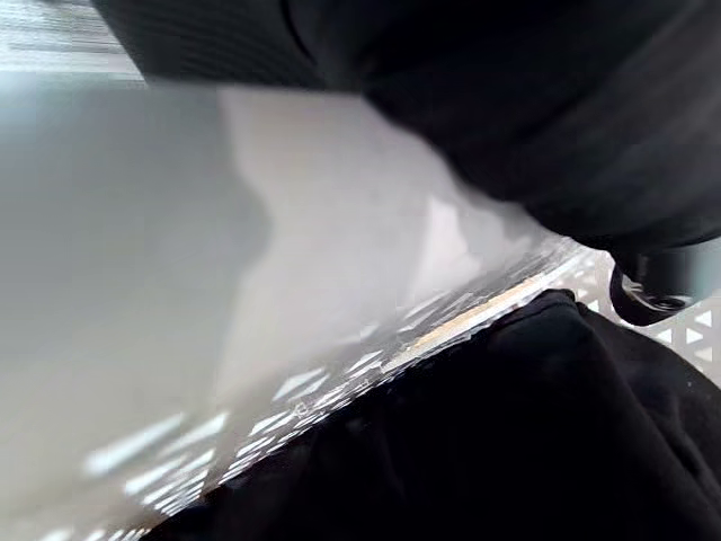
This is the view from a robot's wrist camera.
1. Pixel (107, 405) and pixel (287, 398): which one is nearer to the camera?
Pixel (107, 405).
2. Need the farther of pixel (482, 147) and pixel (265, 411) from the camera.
Pixel (265, 411).
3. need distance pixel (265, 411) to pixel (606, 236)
0.081 metres.
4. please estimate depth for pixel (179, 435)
0.062 metres.
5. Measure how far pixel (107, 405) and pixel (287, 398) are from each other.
0.033 metres.
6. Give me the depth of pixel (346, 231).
0.067 metres.
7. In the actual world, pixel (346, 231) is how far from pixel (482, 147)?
0.029 metres.
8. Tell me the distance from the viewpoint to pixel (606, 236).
0.071 metres.
